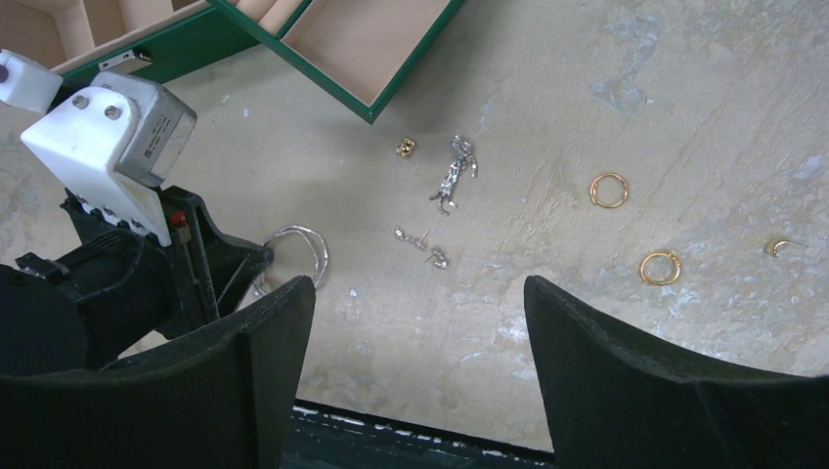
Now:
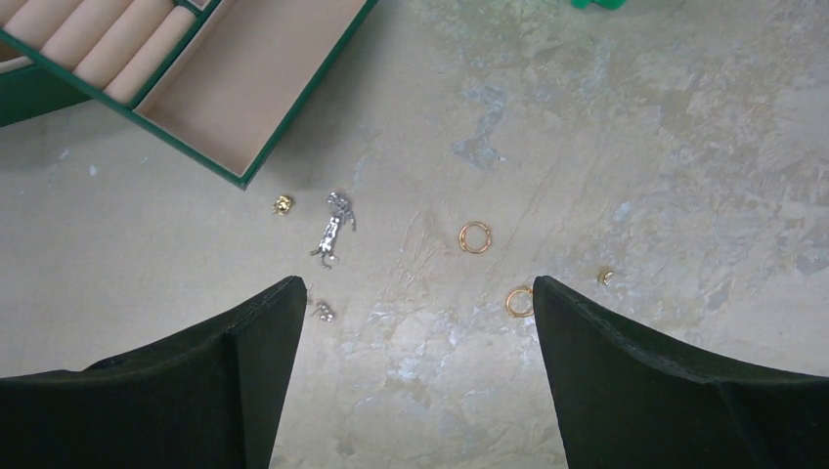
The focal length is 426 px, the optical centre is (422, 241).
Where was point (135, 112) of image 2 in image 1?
[281, 42]
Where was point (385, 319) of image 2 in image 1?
[500, 273]
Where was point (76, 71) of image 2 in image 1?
[239, 5]
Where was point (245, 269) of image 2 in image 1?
[367, 210]
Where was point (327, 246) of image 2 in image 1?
[446, 191]
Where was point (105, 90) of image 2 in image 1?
[259, 22]
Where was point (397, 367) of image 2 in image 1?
[508, 325]
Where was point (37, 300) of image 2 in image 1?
hidden
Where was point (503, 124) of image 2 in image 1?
[655, 60]
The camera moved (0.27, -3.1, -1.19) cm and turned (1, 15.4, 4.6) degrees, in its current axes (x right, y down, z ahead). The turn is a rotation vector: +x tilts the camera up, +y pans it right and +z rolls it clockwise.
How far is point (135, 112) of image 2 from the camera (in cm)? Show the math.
Same point in image 1: (281, 42)
Lens distortion: small
With the camera's turn undone = (281, 42) rotated by (-1, -15.4, -4.6) degrees = (121, 41)
Parallax in y = 41 - 112 = -71 px
Pixels from centre = 41 - 241 = -200 px
Depth = (focal length × move down - pixels from centre × move ahead) / parallax = (426 × (-3.1) - (-200) × (-1.19)) / (-71) = (-1320.6 - 238) / (-71) = -1558.6 / (-71) = 22.0 cm
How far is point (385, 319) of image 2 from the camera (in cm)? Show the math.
Same point in image 1: (500, 273)
Lens distortion: small
With the camera's turn undone = (500, 273) rotated by (-1, -15.4, -4.6) degrees = (387, 278)
Parallax in y = 278 - 319 = -41 px
Pixels from centre = 278 - 241 = 37 px
Depth = (focal length × move down - pixels from centre × move ahead) / parallax = (426 × (-3.1) - 37 × (-1.19)) / (-41) = (-1320.6 - (-44.03)) / (-41) = -1276.57 / (-41) = 31.1 cm
